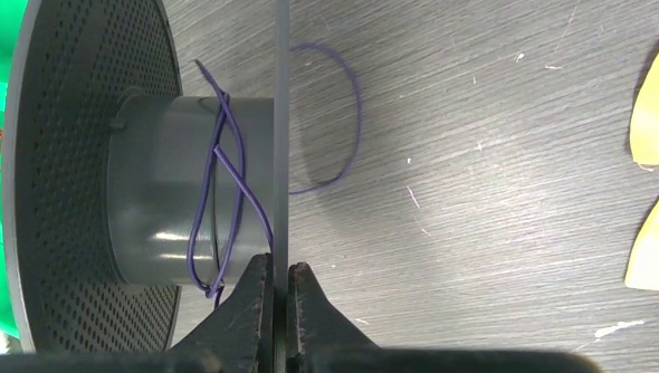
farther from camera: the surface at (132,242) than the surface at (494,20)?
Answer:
No.
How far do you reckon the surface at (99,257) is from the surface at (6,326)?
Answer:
Approximately 39 cm.
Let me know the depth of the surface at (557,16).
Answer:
Approximately 27 cm.
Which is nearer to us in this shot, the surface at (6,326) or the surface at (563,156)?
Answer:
The surface at (563,156).
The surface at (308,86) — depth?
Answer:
Approximately 33 cm.
